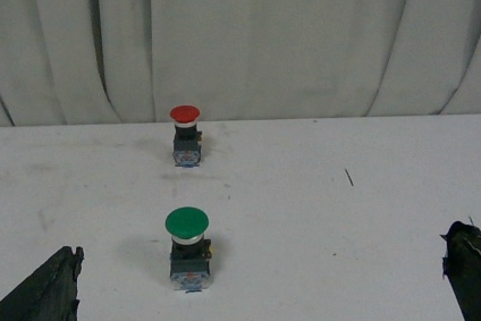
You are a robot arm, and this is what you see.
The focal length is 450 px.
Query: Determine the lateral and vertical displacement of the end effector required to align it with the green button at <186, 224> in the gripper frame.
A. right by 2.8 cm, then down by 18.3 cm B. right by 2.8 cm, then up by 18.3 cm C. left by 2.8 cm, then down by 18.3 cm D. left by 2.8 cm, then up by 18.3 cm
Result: C
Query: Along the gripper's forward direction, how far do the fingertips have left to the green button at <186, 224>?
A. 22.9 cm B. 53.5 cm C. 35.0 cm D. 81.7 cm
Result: A
